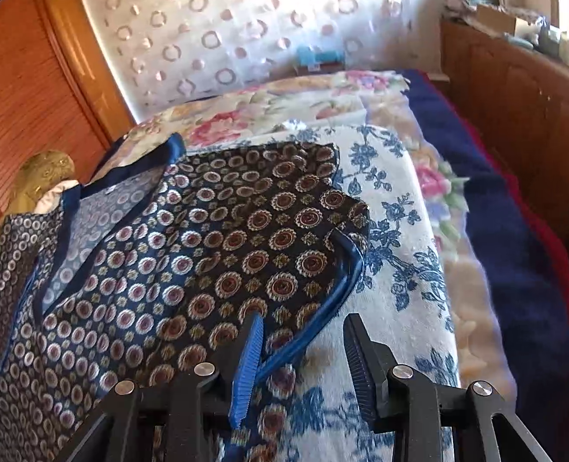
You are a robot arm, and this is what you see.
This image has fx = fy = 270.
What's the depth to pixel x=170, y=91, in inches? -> Around 72.5in.
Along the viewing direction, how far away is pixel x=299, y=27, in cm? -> Around 146.7cm.
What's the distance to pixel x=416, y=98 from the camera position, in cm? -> Around 83.6cm.
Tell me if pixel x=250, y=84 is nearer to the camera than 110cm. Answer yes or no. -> No.
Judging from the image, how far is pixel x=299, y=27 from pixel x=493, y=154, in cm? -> Around 154.0cm.
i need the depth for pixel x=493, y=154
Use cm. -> Around 58.4cm.
